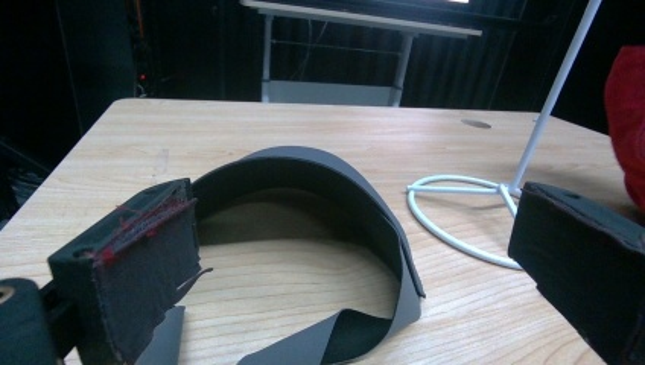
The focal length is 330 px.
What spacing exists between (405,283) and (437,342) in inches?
1.38

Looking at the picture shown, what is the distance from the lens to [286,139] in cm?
39.0

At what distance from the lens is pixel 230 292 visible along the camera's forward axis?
7.05 inches

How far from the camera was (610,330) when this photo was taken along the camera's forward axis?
6.6 centimetres

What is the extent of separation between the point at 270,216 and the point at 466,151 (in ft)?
0.97

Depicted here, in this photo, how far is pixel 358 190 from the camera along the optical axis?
16.6 cm

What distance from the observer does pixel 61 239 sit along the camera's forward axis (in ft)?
0.65

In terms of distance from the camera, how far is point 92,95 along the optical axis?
1270mm

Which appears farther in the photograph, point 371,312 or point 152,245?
point 371,312

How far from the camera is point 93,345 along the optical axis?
0.06 m

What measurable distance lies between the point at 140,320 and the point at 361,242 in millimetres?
177

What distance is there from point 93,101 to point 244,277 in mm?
1435

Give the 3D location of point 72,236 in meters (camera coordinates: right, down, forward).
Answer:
(-0.154, 0.033, 0.202)

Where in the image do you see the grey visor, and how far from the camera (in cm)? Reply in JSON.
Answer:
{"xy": [347, 201], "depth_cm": 18.5}

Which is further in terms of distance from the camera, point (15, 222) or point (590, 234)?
point (15, 222)

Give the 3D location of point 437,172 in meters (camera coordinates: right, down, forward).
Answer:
(0.123, -0.011, 0.355)

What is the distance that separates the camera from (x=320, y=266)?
0.670 ft
